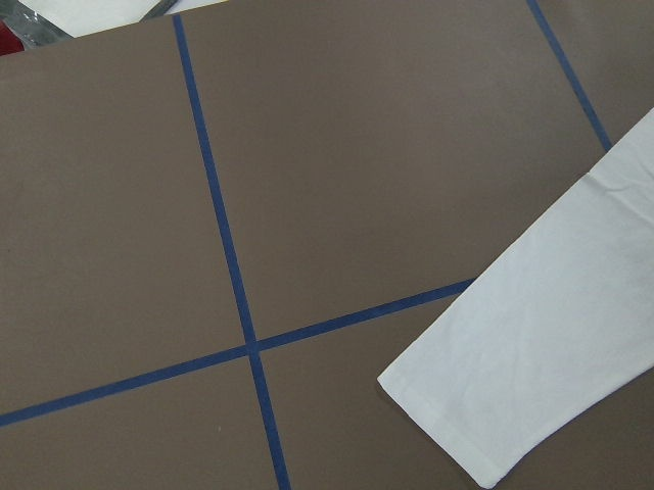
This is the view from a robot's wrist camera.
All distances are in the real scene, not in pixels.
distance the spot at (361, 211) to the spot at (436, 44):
8.6 in.
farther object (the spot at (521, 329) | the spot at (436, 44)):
The spot at (436, 44).
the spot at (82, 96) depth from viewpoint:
20.5 in.
